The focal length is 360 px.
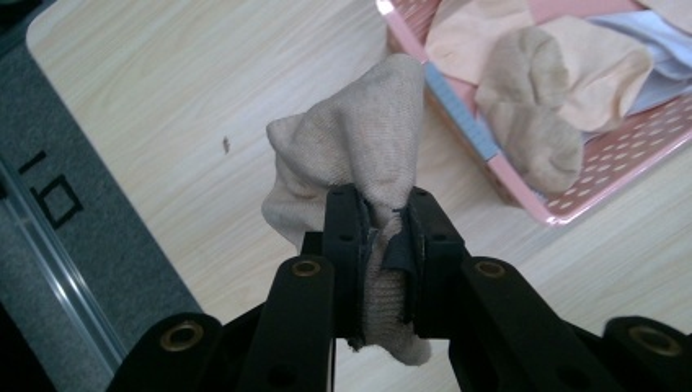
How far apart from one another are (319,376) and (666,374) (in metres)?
0.05

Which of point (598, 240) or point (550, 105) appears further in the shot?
point (598, 240)

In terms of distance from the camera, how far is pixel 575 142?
0.25 m

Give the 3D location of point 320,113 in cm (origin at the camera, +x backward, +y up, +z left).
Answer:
(-12.6, 2.9, 0.9)

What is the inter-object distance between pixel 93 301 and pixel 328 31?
111.2 cm

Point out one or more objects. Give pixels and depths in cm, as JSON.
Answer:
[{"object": "sock", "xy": [368, 164], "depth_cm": 10.9}]

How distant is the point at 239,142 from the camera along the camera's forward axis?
1.110 ft

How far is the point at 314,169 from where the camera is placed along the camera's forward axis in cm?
13.2

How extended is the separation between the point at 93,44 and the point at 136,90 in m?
0.06

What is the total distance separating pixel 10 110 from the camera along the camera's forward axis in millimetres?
1042

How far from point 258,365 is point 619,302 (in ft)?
1.25

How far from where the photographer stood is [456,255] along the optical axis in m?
0.08

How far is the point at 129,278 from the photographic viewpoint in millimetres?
1021

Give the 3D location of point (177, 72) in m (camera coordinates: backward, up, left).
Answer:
(-0.342, 0.120, 0.164)

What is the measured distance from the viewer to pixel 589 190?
247 mm

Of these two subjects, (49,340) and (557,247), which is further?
(49,340)

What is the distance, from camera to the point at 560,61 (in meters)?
0.29
